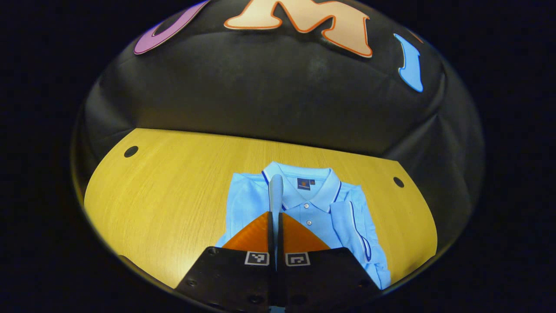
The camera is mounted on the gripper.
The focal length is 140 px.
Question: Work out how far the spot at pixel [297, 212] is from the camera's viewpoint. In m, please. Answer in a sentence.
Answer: The spot at pixel [297, 212] appears at a camera distance of 0.197 m.

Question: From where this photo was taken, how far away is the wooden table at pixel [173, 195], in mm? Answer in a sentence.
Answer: The depth of the wooden table at pixel [173, 195] is 178 mm.

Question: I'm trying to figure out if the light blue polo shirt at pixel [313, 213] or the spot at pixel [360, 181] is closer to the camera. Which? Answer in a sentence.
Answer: Comparing the light blue polo shirt at pixel [313, 213] with the spot at pixel [360, 181], the nearer to the camera is the light blue polo shirt at pixel [313, 213].

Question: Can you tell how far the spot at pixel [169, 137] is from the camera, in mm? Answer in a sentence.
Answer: In camera coordinates, the spot at pixel [169, 137] has a depth of 301 mm.

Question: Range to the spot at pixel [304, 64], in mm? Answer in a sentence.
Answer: The spot at pixel [304, 64] lies at roughly 217 mm from the camera.

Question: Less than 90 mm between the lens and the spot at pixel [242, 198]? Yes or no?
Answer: No.

